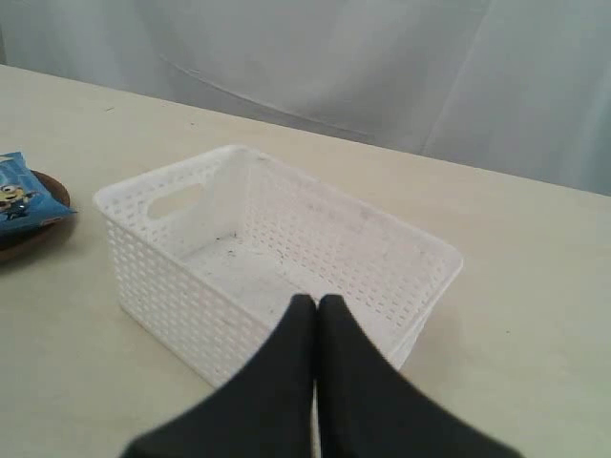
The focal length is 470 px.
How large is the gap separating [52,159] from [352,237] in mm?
354

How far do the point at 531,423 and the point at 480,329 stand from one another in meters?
0.087

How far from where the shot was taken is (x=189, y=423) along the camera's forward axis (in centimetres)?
6.1

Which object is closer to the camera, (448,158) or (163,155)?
(163,155)

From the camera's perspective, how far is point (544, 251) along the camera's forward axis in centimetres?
53.1

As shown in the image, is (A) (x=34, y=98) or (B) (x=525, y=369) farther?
(A) (x=34, y=98)

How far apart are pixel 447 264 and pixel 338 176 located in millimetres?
282

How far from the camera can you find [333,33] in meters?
0.958

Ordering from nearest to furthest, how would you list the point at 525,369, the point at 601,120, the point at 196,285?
the point at 196,285
the point at 525,369
the point at 601,120

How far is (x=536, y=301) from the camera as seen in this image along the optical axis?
0.452m

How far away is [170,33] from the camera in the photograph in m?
1.029

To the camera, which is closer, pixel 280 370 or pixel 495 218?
pixel 280 370

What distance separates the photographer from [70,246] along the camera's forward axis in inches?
15.85

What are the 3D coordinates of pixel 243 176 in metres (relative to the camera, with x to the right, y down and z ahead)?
(-0.056, -0.033, 0.431)

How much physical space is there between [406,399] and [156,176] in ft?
1.034

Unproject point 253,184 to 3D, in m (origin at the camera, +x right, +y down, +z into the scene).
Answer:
(-0.047, -0.025, 0.432)

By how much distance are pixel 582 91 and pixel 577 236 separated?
47.4 cm

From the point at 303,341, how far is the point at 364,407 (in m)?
0.025

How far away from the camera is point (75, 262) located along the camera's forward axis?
38.6 centimetres

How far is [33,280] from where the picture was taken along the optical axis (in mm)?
363

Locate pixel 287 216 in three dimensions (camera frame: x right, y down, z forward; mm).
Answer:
(-15, 4, 419)

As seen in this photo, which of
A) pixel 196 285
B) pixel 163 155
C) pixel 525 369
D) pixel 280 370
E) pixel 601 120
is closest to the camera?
pixel 280 370

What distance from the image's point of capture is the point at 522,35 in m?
0.881
